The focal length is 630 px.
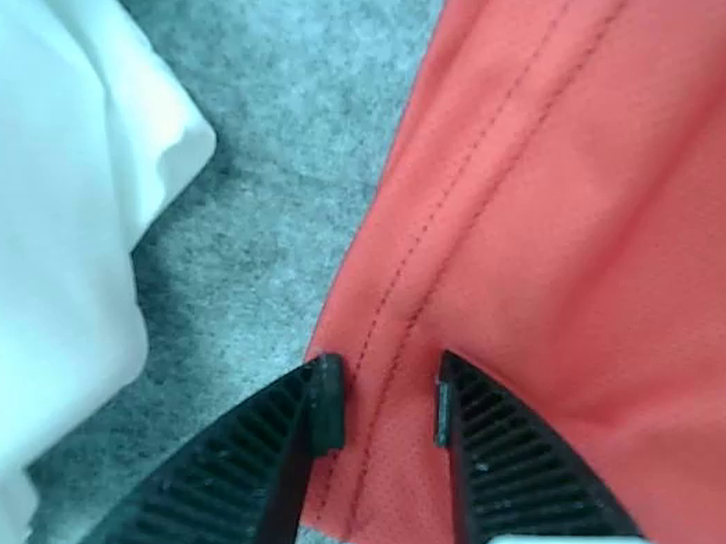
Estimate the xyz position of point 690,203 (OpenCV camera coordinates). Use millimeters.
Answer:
(59, -12, 113)

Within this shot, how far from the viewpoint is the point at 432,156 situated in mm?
111

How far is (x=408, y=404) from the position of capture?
122 mm

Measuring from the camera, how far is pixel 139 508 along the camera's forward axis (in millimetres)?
86

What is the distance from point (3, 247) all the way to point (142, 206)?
0.034m

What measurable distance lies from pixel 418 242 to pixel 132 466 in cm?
7.8

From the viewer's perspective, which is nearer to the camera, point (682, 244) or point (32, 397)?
point (32, 397)

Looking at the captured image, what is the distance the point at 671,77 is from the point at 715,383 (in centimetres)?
5.6

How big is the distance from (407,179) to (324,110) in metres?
0.020

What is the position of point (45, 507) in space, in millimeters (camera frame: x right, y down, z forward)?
(-69, 51, 138)

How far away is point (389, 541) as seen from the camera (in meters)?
0.128

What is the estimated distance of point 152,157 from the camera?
0.104 meters

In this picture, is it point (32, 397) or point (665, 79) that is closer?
point (32, 397)

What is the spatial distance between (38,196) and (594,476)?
0.086 metres

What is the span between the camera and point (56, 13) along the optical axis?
3.92 inches

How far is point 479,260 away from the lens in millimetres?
114

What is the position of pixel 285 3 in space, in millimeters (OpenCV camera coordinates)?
(-13, -47, 110)

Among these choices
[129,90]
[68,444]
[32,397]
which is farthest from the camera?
[68,444]

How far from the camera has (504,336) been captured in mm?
118

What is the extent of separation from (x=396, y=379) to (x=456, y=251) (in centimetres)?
2.7

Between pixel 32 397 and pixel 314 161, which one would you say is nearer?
pixel 32 397

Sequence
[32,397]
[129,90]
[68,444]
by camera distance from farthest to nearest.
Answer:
[68,444]
[129,90]
[32,397]

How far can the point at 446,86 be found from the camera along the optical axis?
10.9 cm
